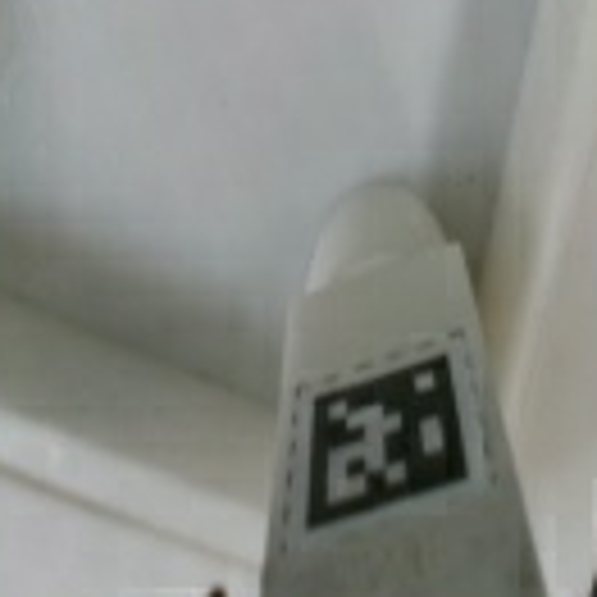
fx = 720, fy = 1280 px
Input: depth from camera for the spot at pixel <293, 362>
(in millimetres)
Output: 116
Input: Work out how far the spot at pixel <517, 439> is from the spot at pixel <66, 571>. (in millimetres)
Output: 88
Input: Of the spot at pixel <252, 353> and the spot at pixel <517, 439>, which one is farther from the camera?
Output: spot at pixel <252, 353>
Input: Report the point-to-point distance between the spot at pixel <243, 508> and the spot at pixel <293, 362>. (in millimetres)
Output: 30
Input: Depth estimate for the spot at pixel <567, 562>, please. (in millimetres)
Output: 138
Input: Tell me the distance between the camera and the spot at pixel <66, 571>. (in millimetres)
Output: 145
